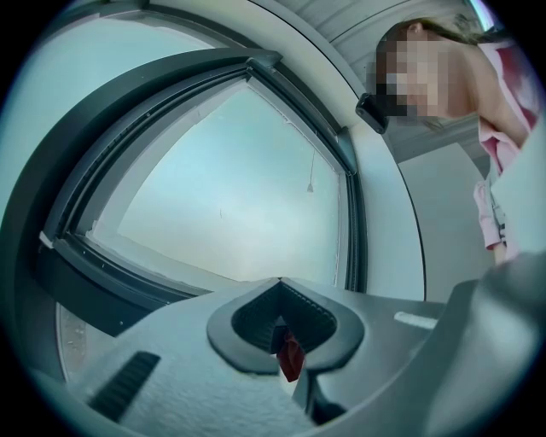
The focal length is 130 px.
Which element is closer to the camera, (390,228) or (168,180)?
(168,180)

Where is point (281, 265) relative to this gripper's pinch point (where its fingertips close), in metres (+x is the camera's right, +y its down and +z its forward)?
(0.010, 0.085, 0.240)

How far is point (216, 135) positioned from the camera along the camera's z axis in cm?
30.2

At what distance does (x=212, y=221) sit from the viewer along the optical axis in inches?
10.23

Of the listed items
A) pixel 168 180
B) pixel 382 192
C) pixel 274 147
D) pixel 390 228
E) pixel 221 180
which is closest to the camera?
pixel 168 180

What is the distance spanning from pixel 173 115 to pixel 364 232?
2.683 feet

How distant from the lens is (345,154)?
0.651m

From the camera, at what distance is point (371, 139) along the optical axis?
77.4 centimetres

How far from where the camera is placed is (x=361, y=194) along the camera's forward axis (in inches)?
25.78

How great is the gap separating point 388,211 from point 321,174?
0.399 m

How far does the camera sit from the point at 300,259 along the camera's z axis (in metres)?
0.400

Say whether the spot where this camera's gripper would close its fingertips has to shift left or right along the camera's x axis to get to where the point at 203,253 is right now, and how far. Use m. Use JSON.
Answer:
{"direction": "left", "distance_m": 0.153}

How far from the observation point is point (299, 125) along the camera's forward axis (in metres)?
0.557

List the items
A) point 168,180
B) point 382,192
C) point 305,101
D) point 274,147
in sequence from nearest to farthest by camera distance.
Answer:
point 168,180 → point 274,147 → point 382,192 → point 305,101

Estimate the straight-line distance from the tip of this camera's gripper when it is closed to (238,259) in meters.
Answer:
0.196

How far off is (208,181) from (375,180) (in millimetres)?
854

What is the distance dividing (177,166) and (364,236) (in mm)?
742

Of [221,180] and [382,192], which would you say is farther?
[382,192]

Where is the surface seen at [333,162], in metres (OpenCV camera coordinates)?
(0.338, -0.313, 0.692)

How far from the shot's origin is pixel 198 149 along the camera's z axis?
0.267m

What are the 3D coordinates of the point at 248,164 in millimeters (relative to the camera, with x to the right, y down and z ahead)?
(-77, -148, 352)

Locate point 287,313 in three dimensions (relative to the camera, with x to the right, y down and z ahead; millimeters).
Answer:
(10, 80, 90)

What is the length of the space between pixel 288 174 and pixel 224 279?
38.4cm

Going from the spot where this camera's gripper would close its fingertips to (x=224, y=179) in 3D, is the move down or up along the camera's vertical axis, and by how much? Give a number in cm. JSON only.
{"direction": "up", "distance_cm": 14.2}

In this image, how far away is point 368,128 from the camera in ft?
2.746

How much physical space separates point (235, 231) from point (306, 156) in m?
0.486

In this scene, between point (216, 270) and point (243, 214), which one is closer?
point (216, 270)
